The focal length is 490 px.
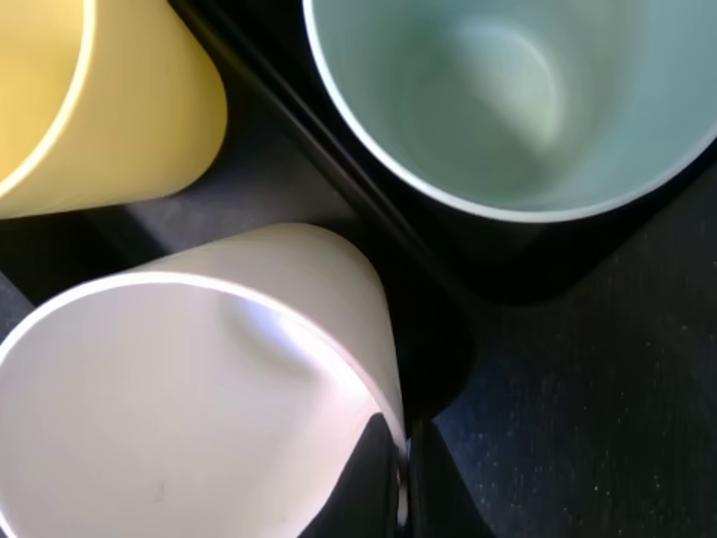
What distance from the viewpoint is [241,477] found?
0.122 meters

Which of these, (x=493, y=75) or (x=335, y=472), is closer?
(x=335, y=472)

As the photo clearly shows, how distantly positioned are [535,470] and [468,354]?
46 mm

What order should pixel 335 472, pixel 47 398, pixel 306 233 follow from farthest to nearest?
pixel 306 233, pixel 335 472, pixel 47 398

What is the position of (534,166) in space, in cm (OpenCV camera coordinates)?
(5.4, -3.2, 14.7)

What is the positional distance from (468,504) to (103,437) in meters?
0.080

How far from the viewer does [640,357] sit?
0.494ft

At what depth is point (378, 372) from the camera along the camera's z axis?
0.080 m

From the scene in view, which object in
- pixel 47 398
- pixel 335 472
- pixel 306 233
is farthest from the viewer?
pixel 306 233

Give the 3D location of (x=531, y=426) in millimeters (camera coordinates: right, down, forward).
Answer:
(58, 53, 159)

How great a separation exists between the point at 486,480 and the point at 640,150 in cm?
11.9

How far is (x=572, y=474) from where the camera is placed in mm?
158

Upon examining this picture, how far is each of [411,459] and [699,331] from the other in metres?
0.120

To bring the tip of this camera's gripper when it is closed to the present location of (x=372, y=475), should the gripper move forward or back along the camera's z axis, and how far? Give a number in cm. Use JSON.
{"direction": "back", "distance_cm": 2.5}

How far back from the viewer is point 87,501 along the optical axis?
98 mm

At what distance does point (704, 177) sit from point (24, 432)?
0.598 ft

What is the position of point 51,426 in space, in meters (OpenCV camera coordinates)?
(-0.057, 0.030, 0.096)

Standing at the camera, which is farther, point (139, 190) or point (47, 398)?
point (139, 190)

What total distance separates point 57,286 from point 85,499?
0.326 ft

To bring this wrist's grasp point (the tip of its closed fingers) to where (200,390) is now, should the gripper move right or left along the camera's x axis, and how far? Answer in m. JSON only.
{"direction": "left", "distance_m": 0.050}

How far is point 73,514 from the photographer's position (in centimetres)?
9.4

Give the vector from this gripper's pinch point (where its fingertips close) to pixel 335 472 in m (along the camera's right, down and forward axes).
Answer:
(-0.015, 0.020, 0.025)

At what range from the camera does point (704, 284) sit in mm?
145

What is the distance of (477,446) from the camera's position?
0.531 ft

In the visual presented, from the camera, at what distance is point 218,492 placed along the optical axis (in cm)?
11.6

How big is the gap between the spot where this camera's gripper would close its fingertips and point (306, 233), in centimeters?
6.6
